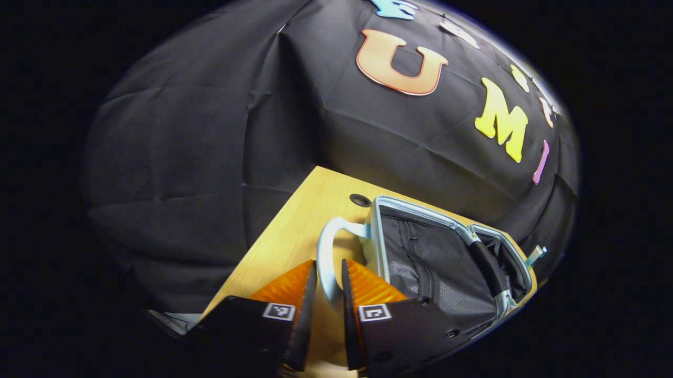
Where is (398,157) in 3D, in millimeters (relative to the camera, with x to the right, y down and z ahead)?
(194, -120, 471)

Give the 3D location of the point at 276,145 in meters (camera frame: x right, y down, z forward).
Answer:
(-0.179, -0.166, 0.484)

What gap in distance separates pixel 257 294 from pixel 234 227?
56.1 centimetres

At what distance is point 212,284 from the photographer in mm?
496

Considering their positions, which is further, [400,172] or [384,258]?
[400,172]

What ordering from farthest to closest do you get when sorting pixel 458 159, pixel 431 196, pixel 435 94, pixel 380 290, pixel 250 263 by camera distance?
pixel 431 196, pixel 458 159, pixel 435 94, pixel 250 263, pixel 380 290

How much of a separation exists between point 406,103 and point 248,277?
0.555 meters

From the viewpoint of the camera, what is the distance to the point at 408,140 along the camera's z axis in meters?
0.442

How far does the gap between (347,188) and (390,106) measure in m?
0.299

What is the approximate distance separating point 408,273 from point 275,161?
1.623ft

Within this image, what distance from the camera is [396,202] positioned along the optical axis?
0.269 metres

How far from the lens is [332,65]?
358mm

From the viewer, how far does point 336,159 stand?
1.639 feet

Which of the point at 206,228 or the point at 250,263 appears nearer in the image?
the point at 250,263

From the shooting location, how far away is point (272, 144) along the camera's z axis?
1.577ft

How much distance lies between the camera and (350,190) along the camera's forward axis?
1.376ft

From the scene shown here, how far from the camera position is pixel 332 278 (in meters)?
0.110

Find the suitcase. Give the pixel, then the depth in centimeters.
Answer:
(447, 257), 19.1 centimeters
